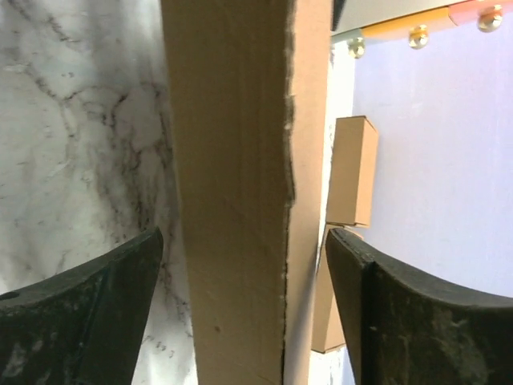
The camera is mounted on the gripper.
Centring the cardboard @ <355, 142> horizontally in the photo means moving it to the left.
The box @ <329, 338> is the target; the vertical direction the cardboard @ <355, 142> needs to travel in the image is down.
